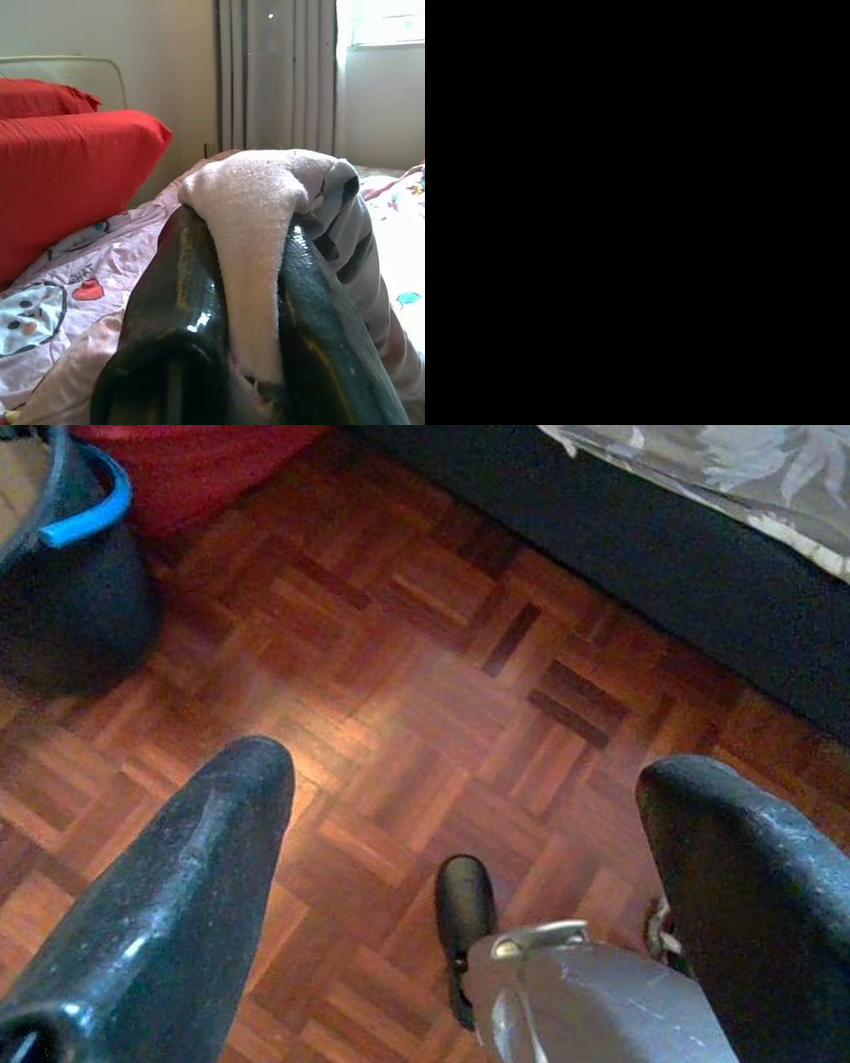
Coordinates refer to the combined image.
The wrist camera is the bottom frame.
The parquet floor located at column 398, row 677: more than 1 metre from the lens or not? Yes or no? No.
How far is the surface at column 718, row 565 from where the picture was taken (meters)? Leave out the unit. 0.573
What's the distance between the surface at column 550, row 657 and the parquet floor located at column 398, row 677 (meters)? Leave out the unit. 0.213
